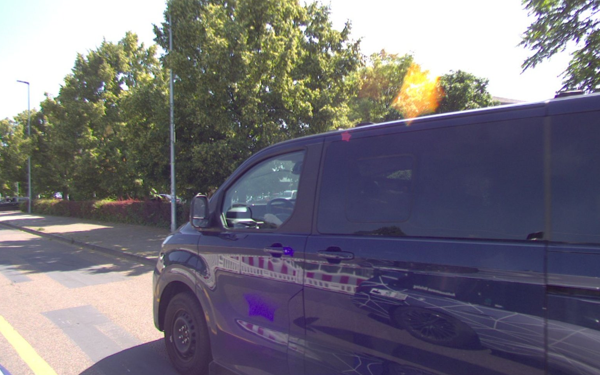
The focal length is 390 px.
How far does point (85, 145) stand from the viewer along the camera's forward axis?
21413 millimetres

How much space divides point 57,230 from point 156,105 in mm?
6795

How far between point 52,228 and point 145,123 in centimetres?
705

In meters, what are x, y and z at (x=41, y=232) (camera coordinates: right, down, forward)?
(-10.44, 1.78, 16.13)

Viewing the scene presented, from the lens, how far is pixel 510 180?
1.58 m

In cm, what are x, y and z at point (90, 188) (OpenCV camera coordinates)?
(-1230, 5, 2338)

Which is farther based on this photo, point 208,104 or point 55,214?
point 55,214

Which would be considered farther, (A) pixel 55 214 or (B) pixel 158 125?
(A) pixel 55 214

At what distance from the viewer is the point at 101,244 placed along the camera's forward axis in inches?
468

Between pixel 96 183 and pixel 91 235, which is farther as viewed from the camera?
pixel 96 183

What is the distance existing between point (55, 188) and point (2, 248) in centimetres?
2252

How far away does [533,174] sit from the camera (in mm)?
1573

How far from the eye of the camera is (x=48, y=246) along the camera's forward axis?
41.2ft

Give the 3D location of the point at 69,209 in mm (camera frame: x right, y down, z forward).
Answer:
(-13827, 1294, 23894)

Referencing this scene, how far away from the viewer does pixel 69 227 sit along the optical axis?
18277mm

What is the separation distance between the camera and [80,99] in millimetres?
23305

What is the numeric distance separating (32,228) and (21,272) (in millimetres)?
12325

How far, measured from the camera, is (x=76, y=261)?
9.29 meters

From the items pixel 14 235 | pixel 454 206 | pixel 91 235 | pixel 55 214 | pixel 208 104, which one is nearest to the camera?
pixel 454 206

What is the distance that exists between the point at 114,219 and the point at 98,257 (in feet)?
30.4

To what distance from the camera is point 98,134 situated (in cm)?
2231

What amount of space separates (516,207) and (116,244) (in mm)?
12040

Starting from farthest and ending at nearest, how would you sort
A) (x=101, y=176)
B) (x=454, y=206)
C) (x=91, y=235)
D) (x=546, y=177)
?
(x=101, y=176)
(x=91, y=235)
(x=454, y=206)
(x=546, y=177)
